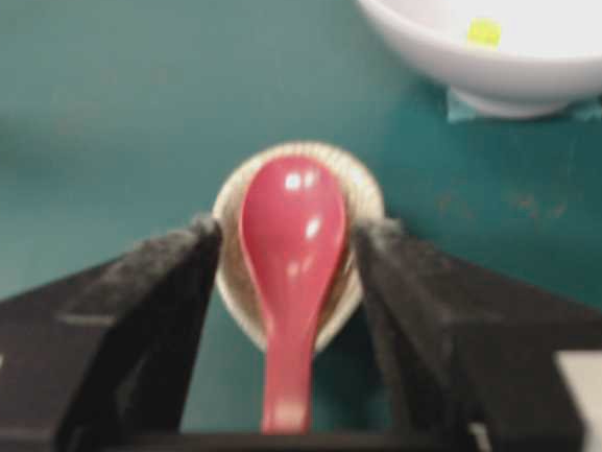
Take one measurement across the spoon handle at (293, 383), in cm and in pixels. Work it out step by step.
Actual size ≈ 1.3 cm
Endpoints: (265, 382), (309, 385)
Size in the image = √((309 - 265)² + (385 - 382)²) = 44 px
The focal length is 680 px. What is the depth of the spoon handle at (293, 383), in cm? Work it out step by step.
Depth = focal length · actual size / size in the image = 680 · 1.3 / 44 = 20.1 cm
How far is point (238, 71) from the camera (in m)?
0.349
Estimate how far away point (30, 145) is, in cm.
33.2
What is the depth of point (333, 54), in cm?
34.9
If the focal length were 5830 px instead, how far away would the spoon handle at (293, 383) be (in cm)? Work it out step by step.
Depth = focal length · actual size / size in the image = 5830 · 1.3 / 44 = 172.2 cm
